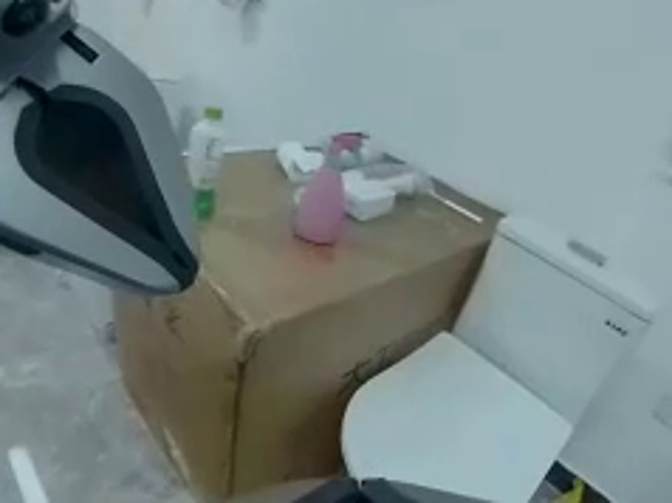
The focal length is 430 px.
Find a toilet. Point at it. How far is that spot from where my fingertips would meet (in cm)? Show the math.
Where the fingertips would meet: at (335, 475), depth ≈ 10.7 cm
Toilet: at (475, 413), depth ≈ 80.7 cm
Ahead = object depth - fingertip depth = 80.7 - 10.7 = 70.0 cm
Right of the fingertips ≈ 23.2 cm
Down from the fingertips ≈ 22.3 cm
Distance = sqrt(ahead^2 + right^2 + down^2) = sqrt(70.0^2 + 23.2^2 + 22.3^2) = 77.0 cm
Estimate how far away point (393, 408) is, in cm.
78.2
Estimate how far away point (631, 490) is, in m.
1.029
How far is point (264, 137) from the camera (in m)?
1.739
